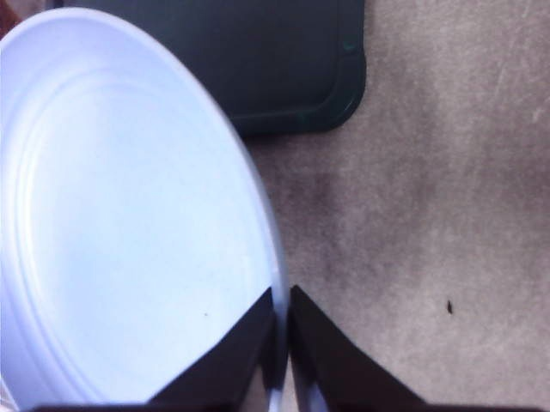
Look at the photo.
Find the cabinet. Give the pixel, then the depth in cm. I can't find the cabinet in this picture.
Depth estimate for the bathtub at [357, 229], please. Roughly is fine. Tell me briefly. No bathtub in view, so I can't say.
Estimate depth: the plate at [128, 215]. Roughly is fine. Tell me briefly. Maybe 16 centimeters.
